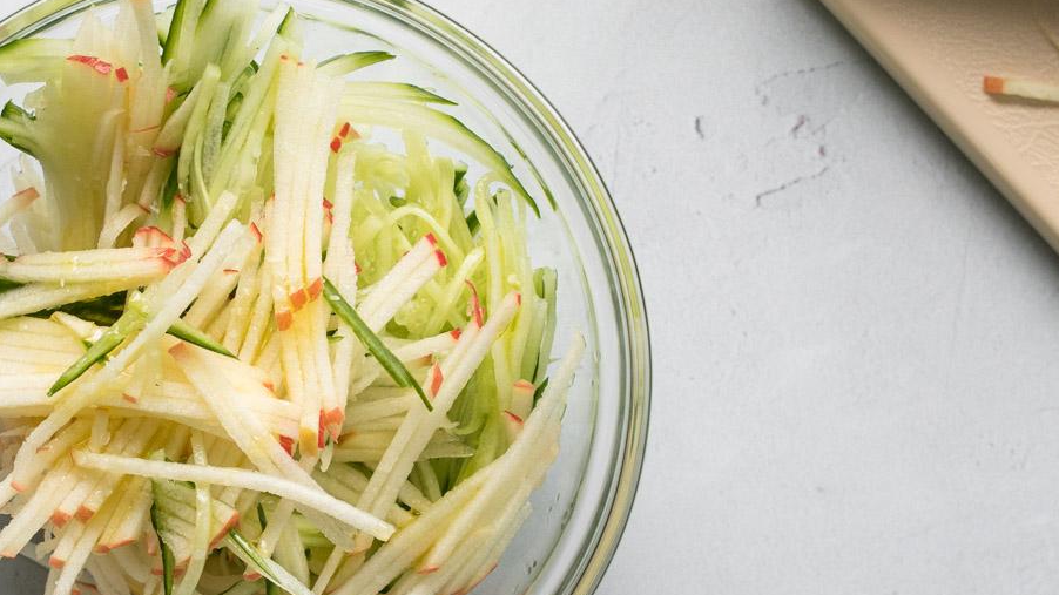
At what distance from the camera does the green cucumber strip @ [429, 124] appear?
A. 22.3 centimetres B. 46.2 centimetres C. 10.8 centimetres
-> B
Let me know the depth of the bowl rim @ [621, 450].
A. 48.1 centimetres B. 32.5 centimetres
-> A
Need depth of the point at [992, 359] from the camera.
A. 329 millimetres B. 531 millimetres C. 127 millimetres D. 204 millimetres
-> B
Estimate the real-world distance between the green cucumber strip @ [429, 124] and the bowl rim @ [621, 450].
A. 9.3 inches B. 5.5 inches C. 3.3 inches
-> C
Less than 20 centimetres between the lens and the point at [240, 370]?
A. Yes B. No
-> B
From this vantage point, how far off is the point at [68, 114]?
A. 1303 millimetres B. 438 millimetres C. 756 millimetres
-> B
